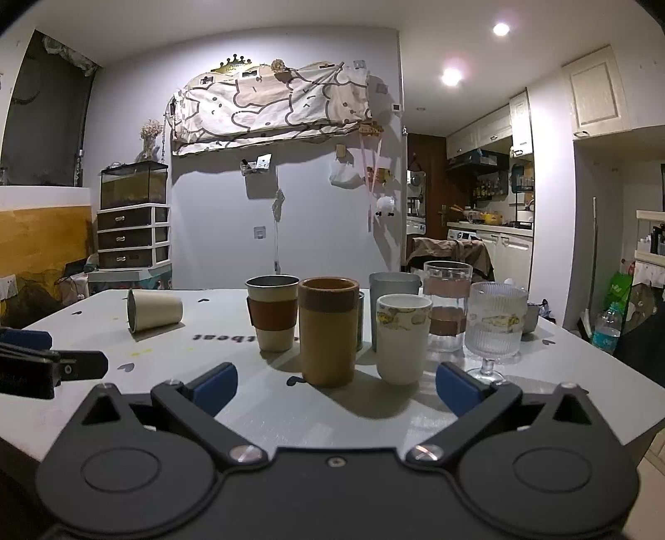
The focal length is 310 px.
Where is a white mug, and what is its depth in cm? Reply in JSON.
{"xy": [402, 336], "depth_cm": 32.8}
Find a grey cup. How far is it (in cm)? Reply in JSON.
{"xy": [393, 286], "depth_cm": 41.2}
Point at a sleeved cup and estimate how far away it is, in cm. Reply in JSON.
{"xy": [272, 317], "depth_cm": 42.8}
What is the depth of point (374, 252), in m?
1.41
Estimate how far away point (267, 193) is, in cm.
133.2
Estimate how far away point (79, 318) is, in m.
0.53
